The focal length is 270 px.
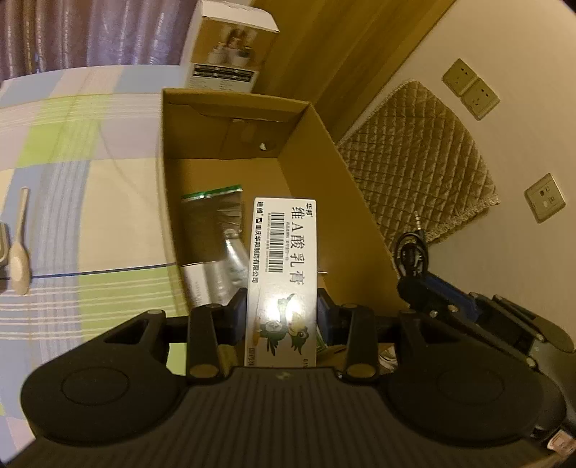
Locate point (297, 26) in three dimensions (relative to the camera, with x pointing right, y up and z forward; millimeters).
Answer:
(33, 466, 484)

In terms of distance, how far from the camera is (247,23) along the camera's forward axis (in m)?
0.331

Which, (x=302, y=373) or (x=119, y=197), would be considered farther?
(x=119, y=197)

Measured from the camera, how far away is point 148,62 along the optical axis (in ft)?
3.652

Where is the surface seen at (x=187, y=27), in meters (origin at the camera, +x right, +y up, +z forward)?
(-0.483, 1.026, 1.007)

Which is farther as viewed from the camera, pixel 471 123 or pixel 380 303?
pixel 471 123

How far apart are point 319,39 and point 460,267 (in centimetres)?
69.1

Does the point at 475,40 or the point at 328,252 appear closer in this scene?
the point at 328,252

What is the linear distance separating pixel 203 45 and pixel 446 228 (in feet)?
2.074

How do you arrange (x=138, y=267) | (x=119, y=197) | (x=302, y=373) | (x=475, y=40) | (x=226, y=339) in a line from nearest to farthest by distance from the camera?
(x=302, y=373)
(x=226, y=339)
(x=138, y=267)
(x=119, y=197)
(x=475, y=40)

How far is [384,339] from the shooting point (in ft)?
0.298

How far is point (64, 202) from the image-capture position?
0.272 m

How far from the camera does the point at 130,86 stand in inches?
16.03

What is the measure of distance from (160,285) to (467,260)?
0.697 meters

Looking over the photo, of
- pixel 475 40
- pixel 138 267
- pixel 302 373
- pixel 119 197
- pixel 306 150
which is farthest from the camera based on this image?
pixel 475 40

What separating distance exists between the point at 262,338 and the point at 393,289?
0.191 meters

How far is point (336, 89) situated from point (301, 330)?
76.3 centimetres

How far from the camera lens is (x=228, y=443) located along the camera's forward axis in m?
0.038

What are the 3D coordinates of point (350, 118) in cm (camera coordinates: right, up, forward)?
(23.1, 38.8, 85.5)

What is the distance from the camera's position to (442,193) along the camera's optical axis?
56.8 centimetres

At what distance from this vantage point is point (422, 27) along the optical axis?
20.81 inches

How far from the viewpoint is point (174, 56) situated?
3.770ft

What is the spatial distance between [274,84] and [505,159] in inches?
24.40
